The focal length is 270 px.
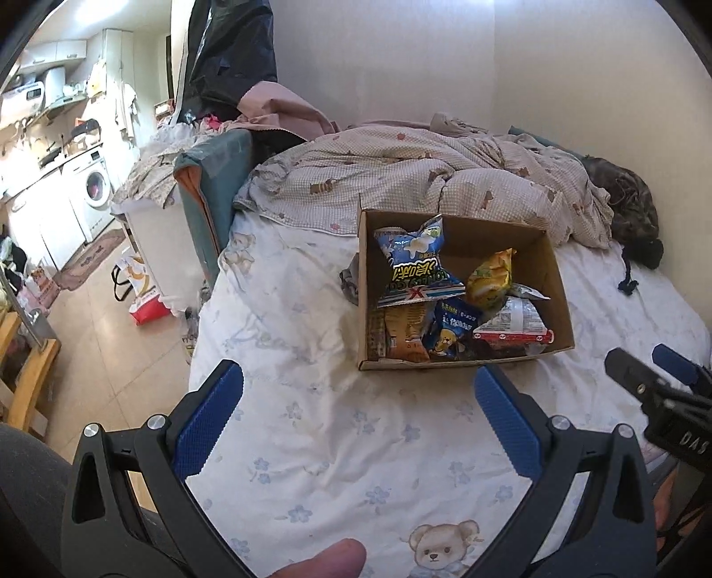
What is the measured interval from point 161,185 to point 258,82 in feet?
1.726

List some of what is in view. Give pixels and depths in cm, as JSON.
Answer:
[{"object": "bed", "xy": [338, 427], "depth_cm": 27.4}, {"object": "bear", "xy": [454, 331], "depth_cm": 31.5}, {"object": "open cardboard box", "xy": [511, 231], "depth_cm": 34.7}, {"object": "orange packet", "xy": [403, 334], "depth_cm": 32.6}, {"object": "yellow bag", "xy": [492, 280], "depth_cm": 32.7}, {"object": "blue bag", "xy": [416, 267], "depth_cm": 30.1}]

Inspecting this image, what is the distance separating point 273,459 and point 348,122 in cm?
171.7

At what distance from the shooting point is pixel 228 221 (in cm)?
59.9

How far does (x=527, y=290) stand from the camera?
317mm

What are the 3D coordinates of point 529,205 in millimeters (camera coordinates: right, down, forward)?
(374, -174, 494)

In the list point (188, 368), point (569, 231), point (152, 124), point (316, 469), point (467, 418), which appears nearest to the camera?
point (316, 469)

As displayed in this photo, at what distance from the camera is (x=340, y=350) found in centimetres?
35.3

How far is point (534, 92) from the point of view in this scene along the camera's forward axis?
41.62 inches

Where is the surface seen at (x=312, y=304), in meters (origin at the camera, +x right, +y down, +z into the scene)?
(-0.072, 0.030, 0.429)

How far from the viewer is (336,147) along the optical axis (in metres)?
0.718

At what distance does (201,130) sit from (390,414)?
1.021 meters

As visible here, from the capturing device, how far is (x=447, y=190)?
0.578 m

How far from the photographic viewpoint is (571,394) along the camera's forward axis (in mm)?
283

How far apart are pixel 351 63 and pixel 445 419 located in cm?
174.8

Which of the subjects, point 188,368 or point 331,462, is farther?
point 188,368

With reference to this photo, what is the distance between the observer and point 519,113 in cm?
125.1

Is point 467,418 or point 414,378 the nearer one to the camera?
point 467,418
